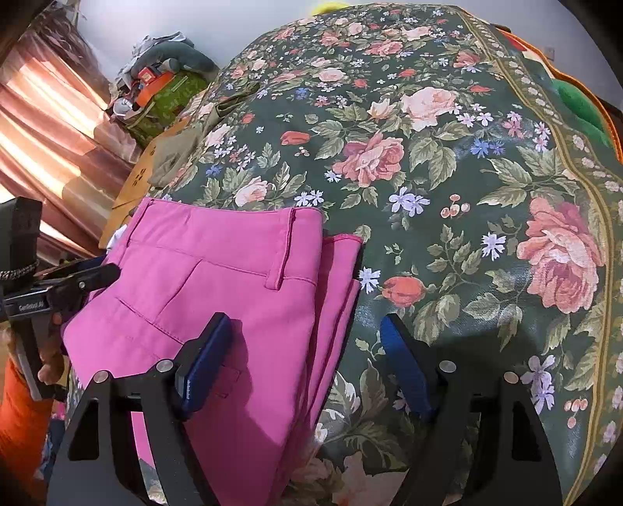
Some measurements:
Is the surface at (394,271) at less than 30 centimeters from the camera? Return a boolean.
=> true
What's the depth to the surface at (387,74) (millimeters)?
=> ~232 millimeters
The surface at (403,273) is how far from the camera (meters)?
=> ~0.123 meters
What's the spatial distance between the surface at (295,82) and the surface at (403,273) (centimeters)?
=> ~27.7 centimeters
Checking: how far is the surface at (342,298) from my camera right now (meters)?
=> ~0.124 meters
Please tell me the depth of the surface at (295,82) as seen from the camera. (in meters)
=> ~0.252 meters
